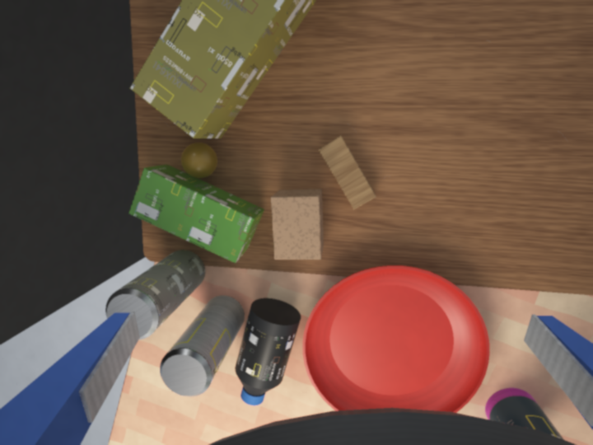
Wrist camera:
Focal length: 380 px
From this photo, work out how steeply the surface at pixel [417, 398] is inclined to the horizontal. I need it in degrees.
Around 24 deg.

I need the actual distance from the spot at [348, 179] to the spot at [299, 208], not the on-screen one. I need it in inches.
Around 2.7 in.

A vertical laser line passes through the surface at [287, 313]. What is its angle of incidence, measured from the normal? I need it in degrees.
Around 90 deg.

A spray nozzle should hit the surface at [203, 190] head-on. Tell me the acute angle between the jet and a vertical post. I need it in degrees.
Around 89 deg.

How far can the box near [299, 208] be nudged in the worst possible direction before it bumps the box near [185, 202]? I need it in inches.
Around 0.8 in.

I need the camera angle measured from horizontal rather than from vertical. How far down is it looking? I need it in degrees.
Around 76 deg.

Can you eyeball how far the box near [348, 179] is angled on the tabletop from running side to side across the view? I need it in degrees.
Around 58 deg.

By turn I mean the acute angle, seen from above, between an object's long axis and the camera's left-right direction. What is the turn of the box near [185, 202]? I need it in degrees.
Around 24 deg.

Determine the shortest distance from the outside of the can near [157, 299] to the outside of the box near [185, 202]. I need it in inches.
Around 1.3 in.

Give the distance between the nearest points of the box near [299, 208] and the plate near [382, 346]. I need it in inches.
Around 1.6 in.

